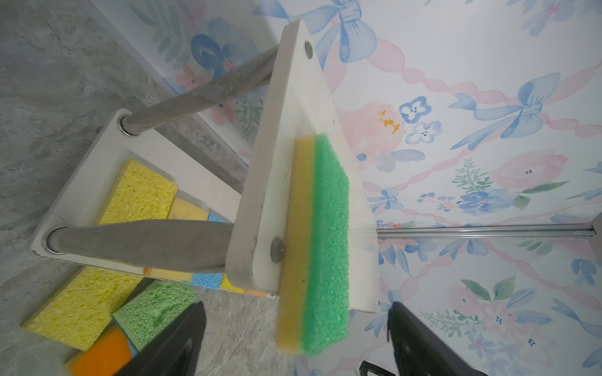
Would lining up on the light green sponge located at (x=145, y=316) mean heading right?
No
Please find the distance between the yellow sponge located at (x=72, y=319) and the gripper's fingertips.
Roughly 35.9 cm
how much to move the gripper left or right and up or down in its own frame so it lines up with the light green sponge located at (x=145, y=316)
23.1 cm left; 21.8 cm down
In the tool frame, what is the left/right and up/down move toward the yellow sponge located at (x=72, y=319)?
29.1 cm left; 17.3 cm down
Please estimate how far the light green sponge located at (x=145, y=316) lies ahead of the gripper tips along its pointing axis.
Roughly 15.3 cm
